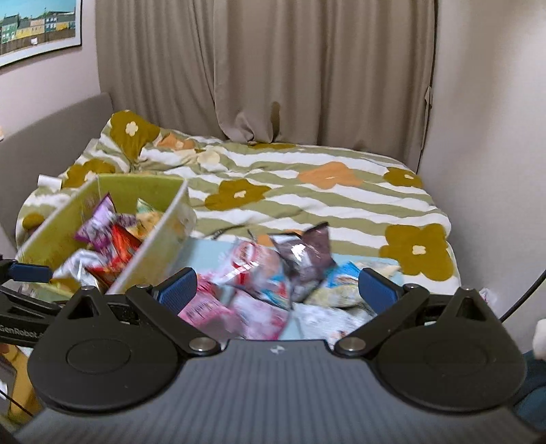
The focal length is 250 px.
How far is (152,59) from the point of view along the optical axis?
1262 mm

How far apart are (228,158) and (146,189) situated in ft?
2.477

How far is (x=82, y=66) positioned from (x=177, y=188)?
5.091 feet

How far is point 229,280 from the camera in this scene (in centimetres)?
34.1

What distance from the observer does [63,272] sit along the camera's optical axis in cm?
29.9

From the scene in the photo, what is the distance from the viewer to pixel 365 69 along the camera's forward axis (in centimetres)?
117.3

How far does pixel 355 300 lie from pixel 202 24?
1.500 m

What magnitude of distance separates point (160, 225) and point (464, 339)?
0.386 m

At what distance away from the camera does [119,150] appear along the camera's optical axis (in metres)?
1.163

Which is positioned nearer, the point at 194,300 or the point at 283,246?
the point at 194,300

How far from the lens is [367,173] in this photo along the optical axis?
1113mm

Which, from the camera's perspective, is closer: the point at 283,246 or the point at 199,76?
the point at 283,246

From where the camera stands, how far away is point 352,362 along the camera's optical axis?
0.050m

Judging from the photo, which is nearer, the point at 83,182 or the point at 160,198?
the point at 160,198

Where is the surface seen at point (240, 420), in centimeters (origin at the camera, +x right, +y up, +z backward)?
(-0.6, -3.8, -3.4)

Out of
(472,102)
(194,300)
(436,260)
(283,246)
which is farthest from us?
(472,102)

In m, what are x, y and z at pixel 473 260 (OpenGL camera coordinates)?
(0.785, -0.193, -0.774)

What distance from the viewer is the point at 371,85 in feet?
3.955

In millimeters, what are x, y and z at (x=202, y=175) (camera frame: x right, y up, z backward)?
(-326, 164, -1102)

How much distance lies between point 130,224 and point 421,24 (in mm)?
1589

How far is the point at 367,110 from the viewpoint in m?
1.293

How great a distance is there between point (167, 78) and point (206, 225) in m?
1.128

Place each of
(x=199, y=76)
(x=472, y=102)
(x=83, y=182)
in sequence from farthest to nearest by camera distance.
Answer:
1. (x=199, y=76)
2. (x=83, y=182)
3. (x=472, y=102)
